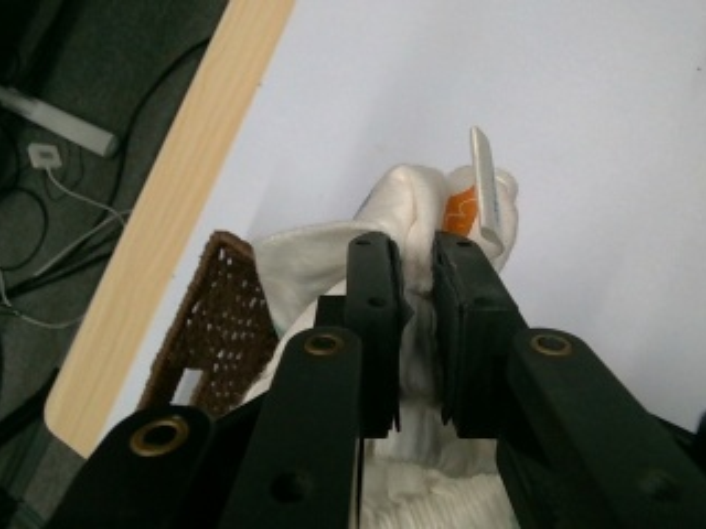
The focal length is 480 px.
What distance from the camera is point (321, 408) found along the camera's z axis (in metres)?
0.062

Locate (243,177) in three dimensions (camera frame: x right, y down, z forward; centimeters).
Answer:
(-9.9, -8.0, 44.5)

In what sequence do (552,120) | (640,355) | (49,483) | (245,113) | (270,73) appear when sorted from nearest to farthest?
(640,355) → (552,120) → (270,73) → (245,113) → (49,483)

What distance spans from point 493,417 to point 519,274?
27.9cm

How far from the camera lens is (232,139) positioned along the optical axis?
0.488m

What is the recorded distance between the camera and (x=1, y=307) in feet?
5.005

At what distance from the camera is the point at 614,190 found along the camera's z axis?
335 millimetres

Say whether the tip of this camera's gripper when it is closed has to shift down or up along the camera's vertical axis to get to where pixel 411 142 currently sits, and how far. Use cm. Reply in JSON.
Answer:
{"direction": "up", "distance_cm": 10.4}

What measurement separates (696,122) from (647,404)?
0.200 metres

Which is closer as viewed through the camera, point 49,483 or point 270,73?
point 270,73

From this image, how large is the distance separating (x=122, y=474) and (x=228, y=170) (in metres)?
0.422

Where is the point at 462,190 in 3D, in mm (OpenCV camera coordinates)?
(33, -22, 143)

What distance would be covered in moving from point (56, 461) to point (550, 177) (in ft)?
4.937

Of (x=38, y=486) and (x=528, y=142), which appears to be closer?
(x=528, y=142)

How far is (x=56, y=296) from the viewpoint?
145.7 centimetres

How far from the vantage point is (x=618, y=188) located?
0.335 meters

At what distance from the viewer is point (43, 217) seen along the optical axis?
1.527m

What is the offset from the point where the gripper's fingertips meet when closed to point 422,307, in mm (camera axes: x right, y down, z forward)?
(2, 9, 6)

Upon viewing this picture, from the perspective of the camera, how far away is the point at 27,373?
1.445 m

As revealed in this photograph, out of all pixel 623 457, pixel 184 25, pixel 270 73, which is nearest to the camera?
pixel 623 457

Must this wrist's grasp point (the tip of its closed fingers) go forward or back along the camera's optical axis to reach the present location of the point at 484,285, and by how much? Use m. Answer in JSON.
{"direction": "back", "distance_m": 0.021}

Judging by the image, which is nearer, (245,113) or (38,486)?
(245,113)

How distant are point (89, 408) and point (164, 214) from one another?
21.2 centimetres

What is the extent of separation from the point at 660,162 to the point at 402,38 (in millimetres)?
232

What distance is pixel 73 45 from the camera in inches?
63.36

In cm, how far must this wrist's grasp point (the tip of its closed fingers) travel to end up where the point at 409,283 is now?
1.0

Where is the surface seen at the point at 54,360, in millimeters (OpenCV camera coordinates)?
(-862, 278, 1418)
